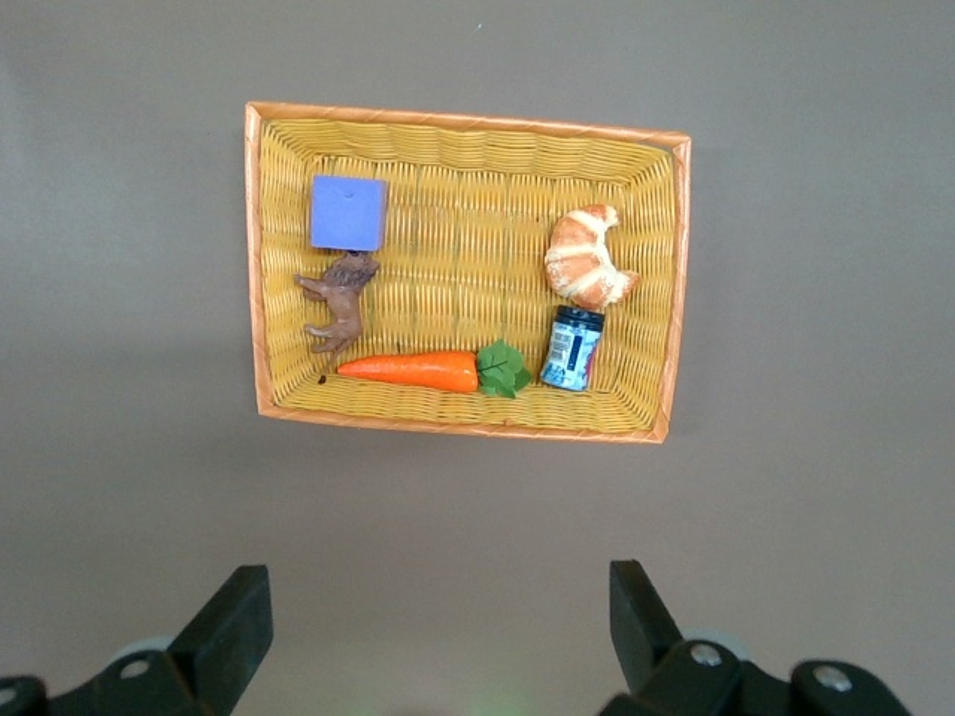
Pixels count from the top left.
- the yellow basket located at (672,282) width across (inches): 11.1
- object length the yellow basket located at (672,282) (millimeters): 394
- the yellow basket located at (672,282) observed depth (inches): 20.9
